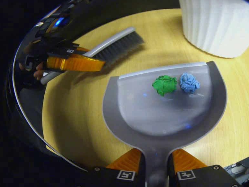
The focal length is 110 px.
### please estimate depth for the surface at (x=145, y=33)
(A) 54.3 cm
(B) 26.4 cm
(B) 26.4 cm

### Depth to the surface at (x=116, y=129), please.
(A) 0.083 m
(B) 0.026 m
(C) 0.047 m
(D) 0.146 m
(D) 0.146 m

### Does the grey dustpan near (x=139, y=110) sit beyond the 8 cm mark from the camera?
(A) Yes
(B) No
(A) Yes

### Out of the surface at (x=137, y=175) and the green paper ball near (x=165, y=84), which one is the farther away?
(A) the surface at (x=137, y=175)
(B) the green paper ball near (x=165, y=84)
(B) the green paper ball near (x=165, y=84)

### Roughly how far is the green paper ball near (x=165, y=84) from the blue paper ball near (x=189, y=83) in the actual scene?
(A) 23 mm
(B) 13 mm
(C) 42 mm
(C) 42 mm

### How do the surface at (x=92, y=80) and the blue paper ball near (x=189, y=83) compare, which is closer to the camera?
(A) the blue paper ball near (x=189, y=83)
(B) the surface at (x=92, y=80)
(A) the blue paper ball near (x=189, y=83)

